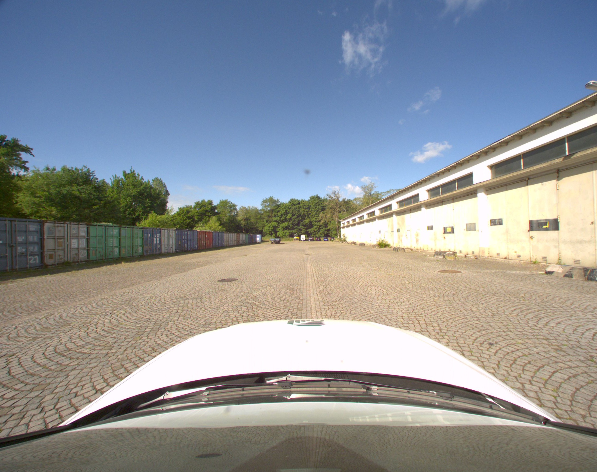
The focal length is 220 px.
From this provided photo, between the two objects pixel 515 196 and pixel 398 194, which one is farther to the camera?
pixel 398 194

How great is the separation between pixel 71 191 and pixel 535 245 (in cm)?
4884

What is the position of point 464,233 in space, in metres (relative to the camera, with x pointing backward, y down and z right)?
(-13.72, -0.08, 9.94)

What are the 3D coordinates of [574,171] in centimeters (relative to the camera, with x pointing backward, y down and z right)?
(-807, -225, 982)

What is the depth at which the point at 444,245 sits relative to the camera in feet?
51.7

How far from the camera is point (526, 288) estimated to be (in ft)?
17.8

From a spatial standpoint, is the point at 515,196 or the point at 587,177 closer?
the point at 587,177

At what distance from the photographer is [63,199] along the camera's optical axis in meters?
31.0

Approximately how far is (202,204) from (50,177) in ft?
115

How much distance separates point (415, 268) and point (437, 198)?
30.4 feet

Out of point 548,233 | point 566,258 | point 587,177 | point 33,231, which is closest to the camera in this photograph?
point 587,177

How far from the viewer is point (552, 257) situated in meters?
8.86

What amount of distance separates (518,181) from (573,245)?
341 centimetres

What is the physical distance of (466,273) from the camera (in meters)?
7.57

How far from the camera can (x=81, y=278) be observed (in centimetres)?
924

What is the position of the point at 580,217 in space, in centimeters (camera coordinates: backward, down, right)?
(-791, -60, 983)

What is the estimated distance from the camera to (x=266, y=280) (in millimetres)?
8007

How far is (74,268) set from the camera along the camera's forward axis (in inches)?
509

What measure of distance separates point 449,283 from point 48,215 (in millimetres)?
47640

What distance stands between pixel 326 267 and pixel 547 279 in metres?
7.49

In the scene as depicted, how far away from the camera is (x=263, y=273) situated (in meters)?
9.68

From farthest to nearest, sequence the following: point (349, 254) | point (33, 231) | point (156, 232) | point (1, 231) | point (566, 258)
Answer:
point (156, 232)
point (349, 254)
point (33, 231)
point (1, 231)
point (566, 258)

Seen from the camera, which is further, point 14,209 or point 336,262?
point 14,209
